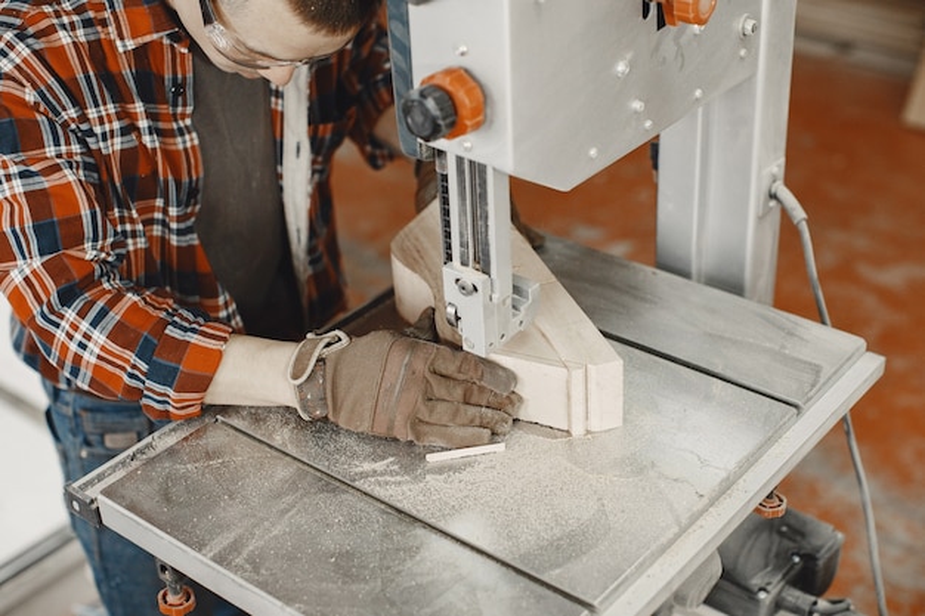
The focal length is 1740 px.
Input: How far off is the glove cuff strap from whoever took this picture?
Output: 1.7 meters.
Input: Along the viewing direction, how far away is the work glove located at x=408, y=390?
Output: 1.7 meters.
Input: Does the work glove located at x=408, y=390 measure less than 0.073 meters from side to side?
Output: No.
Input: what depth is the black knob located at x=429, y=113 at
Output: 1.4 meters.
